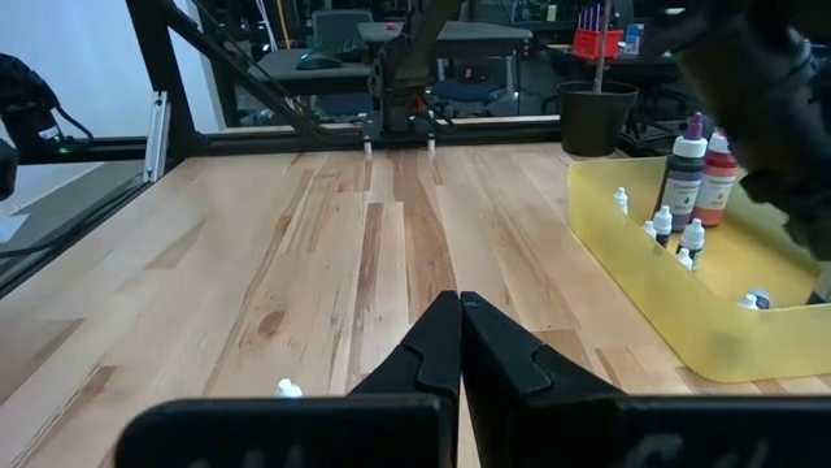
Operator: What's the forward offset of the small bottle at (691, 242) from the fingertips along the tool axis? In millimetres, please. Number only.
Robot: 249
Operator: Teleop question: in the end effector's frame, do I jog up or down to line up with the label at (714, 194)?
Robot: down
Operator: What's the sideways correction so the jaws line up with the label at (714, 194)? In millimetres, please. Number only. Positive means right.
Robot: +295
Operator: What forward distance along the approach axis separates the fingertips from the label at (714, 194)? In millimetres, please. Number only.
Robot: 327
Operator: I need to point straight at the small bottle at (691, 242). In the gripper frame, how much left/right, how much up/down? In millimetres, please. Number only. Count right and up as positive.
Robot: [+228, -79]
